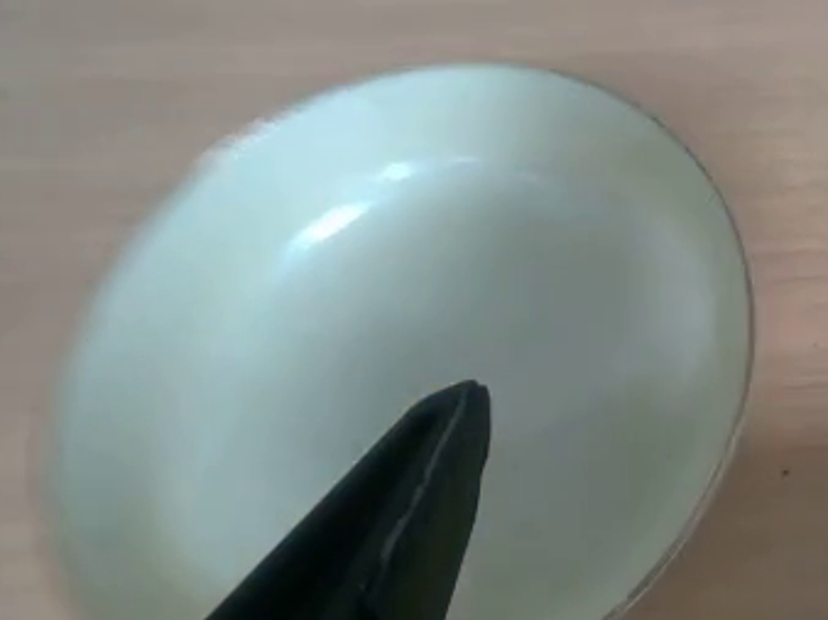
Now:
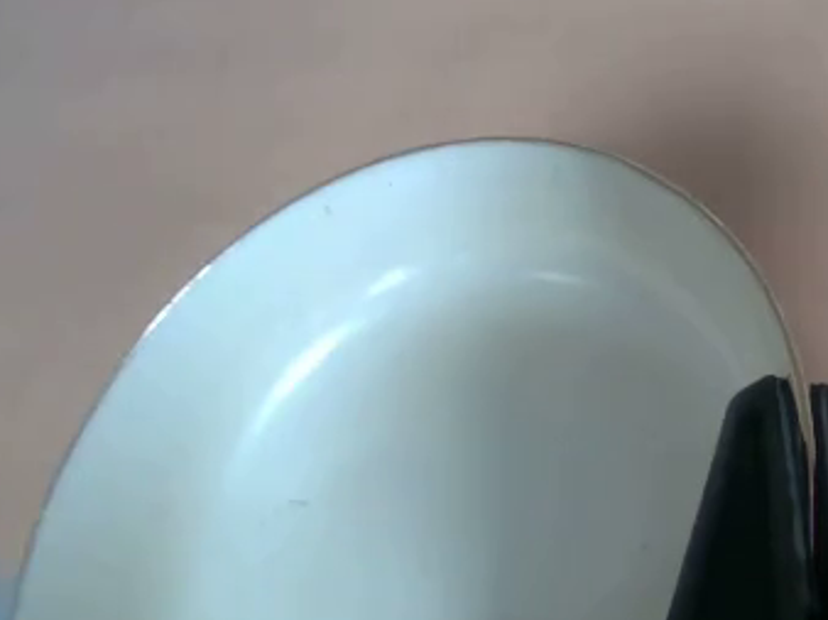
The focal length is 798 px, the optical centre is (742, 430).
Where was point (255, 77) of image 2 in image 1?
[130, 126]
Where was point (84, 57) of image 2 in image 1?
out of view
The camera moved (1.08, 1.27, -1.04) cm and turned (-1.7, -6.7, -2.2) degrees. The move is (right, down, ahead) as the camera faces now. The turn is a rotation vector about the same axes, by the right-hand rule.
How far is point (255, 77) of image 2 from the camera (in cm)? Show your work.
In image 1: (130, 126)
Lens distortion: too large to triangulate
Depth by eye ≈ 25.4 cm
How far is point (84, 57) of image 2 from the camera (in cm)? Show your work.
In image 1: out of view, so can't triangulate
Depth by eye ≈ 28.0 cm
